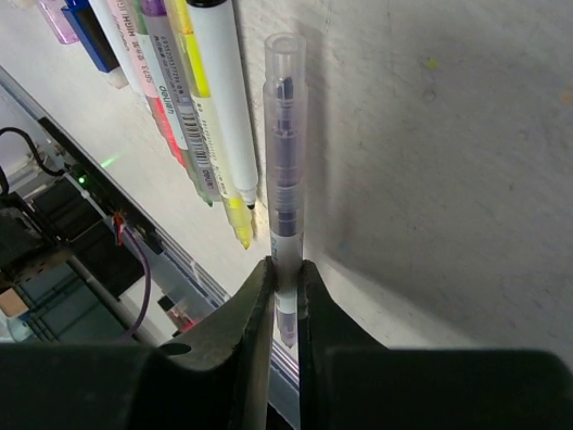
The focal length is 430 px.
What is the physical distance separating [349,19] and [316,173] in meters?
0.050

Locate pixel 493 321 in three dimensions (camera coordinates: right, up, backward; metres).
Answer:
(0.052, -0.027, -0.103)

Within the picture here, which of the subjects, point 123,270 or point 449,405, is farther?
point 123,270

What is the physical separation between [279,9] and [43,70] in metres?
0.285

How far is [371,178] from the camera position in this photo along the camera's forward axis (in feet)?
0.335

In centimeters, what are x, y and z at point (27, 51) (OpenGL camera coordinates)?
(-18.1, 11.5, -30.6)

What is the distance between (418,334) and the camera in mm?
139

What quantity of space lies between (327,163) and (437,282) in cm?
4.3

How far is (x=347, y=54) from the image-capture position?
0.081 meters

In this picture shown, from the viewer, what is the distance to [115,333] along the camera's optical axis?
2.363 m

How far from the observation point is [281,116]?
97 mm

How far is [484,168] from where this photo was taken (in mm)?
75

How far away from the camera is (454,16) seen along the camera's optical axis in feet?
0.199

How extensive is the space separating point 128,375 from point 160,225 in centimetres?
36.2

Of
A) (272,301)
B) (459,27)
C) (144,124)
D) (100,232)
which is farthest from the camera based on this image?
(100,232)

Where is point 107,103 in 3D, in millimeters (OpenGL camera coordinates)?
(-98, 61, -238)

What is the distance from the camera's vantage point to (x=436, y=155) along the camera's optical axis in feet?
0.266

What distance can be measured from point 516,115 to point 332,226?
0.076 meters

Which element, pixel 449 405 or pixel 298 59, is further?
pixel 298 59

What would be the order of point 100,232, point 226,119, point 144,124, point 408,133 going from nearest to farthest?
1. point 408,133
2. point 226,119
3. point 144,124
4. point 100,232

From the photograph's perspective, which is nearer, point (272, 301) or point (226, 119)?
point (226, 119)

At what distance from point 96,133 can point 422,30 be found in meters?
0.302

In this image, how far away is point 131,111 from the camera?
0.698 ft
